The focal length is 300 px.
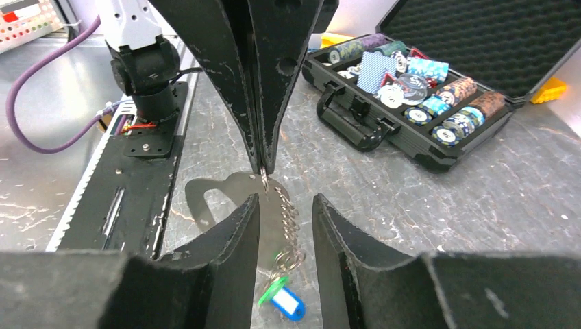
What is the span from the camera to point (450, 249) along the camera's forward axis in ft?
1.229

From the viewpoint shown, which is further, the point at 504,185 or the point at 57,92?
the point at 57,92

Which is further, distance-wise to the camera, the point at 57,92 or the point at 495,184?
the point at 57,92

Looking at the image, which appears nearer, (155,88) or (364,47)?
(155,88)

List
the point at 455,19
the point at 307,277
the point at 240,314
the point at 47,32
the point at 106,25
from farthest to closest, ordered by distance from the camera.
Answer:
the point at 47,32 → the point at 455,19 → the point at 106,25 → the point at 307,277 → the point at 240,314

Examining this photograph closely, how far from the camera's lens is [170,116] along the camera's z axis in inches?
19.68

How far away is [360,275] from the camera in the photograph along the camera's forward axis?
0.059m

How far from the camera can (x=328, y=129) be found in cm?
51.6

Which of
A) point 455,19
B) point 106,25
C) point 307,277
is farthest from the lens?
point 455,19

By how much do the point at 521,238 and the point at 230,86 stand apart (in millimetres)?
446

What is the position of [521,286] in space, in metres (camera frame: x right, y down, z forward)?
(0.025, 0.013, 0.031)

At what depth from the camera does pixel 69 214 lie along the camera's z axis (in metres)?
0.381

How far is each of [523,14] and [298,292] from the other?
621 millimetres

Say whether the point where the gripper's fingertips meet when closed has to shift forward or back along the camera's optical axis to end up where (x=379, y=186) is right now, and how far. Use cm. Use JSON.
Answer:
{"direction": "forward", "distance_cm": 28.7}

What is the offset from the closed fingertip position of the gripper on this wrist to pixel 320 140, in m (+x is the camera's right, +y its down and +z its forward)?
(0.054, -0.058, 0.347)

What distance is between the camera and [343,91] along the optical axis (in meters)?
0.512

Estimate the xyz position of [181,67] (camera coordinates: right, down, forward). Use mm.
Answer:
(-226, -206, 622)

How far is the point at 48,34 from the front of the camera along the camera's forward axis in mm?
691

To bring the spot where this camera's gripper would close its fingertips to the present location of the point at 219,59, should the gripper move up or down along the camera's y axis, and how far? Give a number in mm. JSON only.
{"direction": "up", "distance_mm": 56}

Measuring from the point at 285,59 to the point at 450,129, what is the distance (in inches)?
16.41

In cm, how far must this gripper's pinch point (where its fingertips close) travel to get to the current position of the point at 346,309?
8.0

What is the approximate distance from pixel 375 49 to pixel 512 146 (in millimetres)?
298

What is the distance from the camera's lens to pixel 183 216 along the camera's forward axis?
39.1 cm

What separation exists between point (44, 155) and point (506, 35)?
809 millimetres

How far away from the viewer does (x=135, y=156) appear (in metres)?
0.448

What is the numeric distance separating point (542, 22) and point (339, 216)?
0.646 meters

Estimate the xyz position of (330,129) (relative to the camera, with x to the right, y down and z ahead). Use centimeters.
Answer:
(7.2, -6.3, 51.6)
